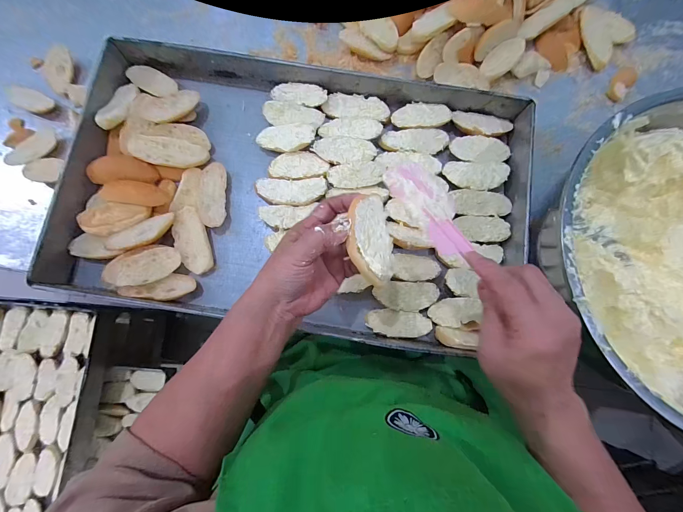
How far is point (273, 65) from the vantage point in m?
0.42

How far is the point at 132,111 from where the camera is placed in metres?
0.41

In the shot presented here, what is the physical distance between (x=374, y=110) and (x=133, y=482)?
0.50 m

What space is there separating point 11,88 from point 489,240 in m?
0.77

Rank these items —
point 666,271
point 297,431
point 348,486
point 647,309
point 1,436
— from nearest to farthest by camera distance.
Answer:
point 348,486 < point 297,431 < point 647,309 < point 666,271 < point 1,436

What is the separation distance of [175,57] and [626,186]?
0.66 m

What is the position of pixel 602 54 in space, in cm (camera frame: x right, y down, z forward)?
(42.8, -33.2, 47.9)

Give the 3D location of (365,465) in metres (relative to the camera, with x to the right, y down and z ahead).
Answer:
(0.013, 0.116, 0.162)

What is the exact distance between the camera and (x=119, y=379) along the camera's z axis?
657 mm

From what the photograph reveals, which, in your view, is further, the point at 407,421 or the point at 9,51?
the point at 9,51

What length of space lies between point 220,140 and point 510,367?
0.47m

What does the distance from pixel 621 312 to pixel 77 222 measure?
71.2cm

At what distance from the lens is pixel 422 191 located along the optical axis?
0.871ft

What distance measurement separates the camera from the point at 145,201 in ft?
1.32

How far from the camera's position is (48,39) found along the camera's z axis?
46.7 centimetres

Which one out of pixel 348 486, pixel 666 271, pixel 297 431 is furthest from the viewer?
pixel 666 271

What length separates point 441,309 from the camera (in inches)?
15.51

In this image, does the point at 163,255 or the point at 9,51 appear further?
the point at 9,51

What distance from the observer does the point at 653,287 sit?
420 millimetres

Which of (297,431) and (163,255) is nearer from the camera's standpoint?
(297,431)

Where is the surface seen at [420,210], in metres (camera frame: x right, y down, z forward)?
(0.071, -0.041, 0.259)

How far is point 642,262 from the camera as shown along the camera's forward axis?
42.2cm

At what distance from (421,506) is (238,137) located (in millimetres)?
478
